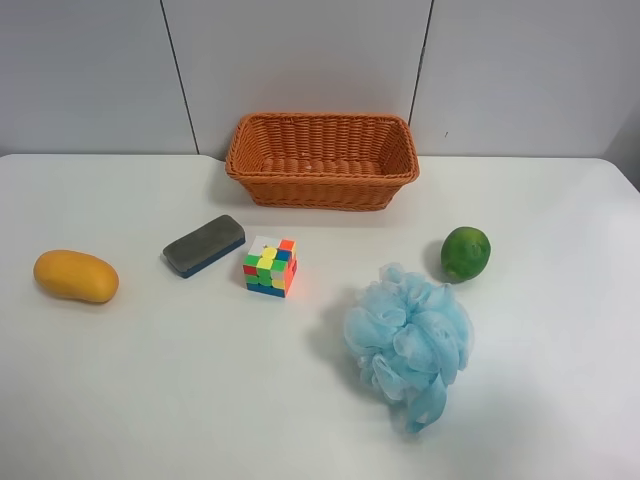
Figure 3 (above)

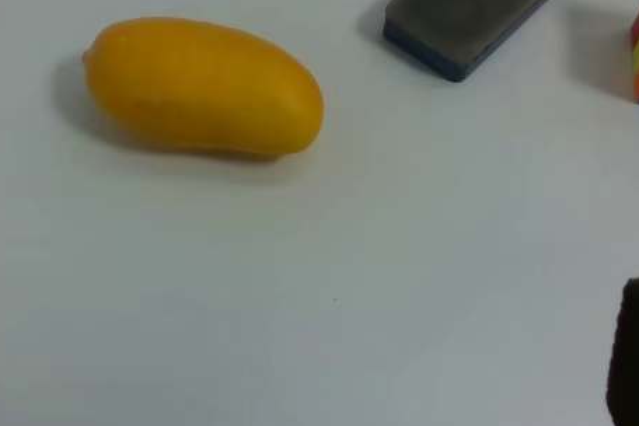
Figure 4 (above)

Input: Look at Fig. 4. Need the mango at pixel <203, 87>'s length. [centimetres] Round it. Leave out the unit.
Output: 9
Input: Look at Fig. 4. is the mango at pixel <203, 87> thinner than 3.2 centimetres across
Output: No.
